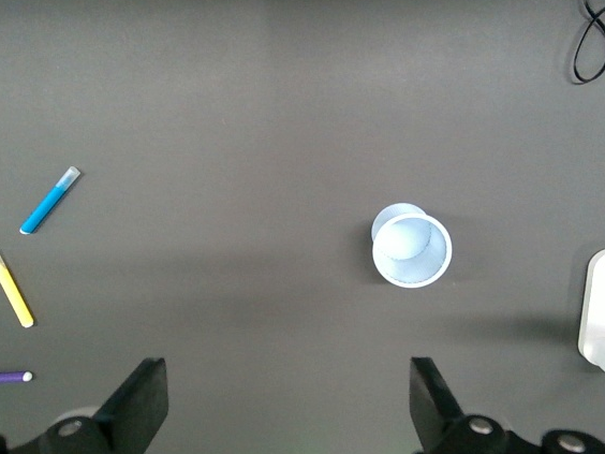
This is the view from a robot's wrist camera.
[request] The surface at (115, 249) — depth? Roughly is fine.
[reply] approx. 0.62 m
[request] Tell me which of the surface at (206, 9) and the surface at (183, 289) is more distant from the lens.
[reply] the surface at (183, 289)
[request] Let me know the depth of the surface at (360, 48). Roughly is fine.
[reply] approx. 0.52 m
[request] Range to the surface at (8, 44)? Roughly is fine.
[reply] approx. 0.56 m
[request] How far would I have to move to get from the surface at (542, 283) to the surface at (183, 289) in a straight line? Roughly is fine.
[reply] approx. 0.51 m
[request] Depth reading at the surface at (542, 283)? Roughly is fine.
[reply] approx. 0.57 m
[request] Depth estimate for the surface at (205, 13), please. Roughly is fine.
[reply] approx. 0.53 m
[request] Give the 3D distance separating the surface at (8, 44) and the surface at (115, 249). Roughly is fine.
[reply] approx. 0.31 m
